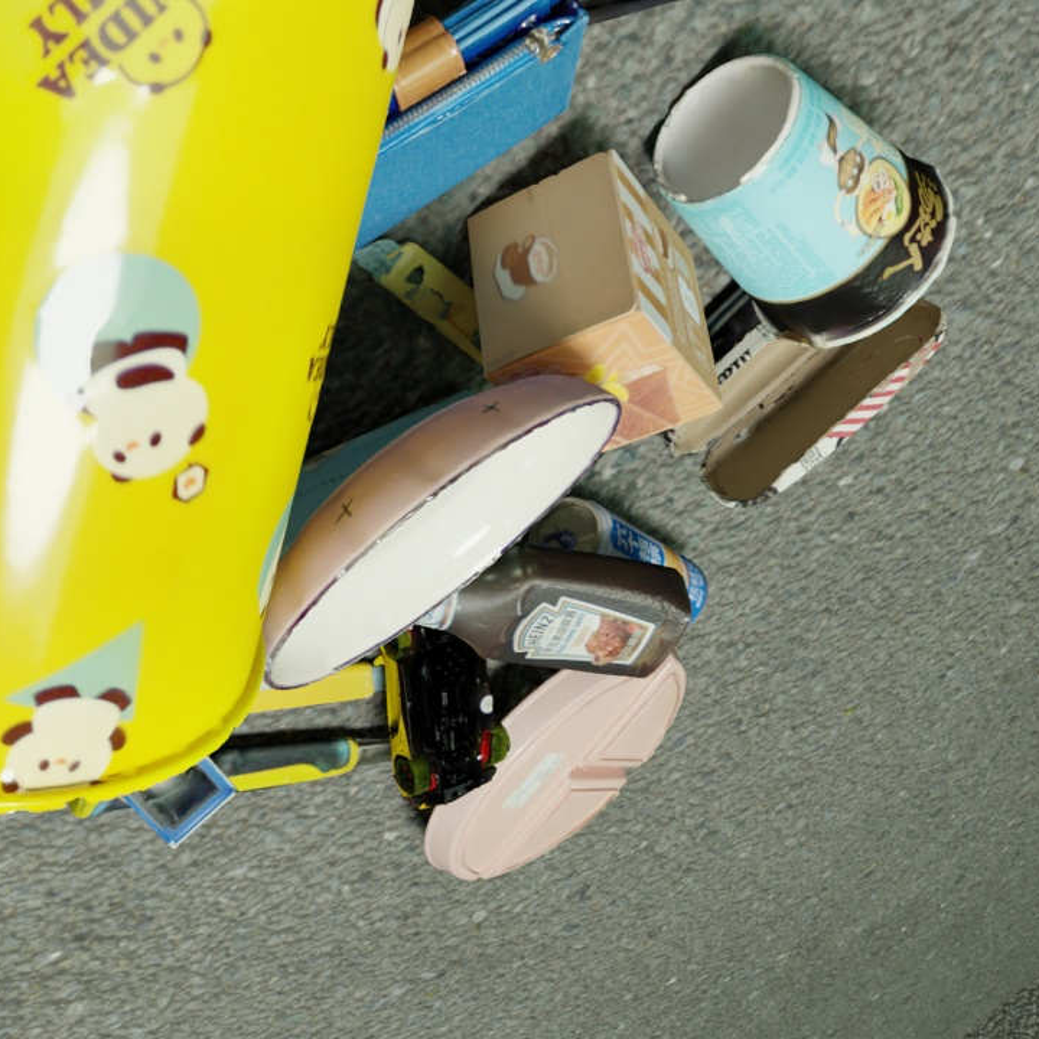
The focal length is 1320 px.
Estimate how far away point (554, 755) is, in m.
0.907
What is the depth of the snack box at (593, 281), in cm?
61.4
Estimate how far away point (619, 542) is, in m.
0.786
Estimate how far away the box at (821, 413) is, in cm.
75.6
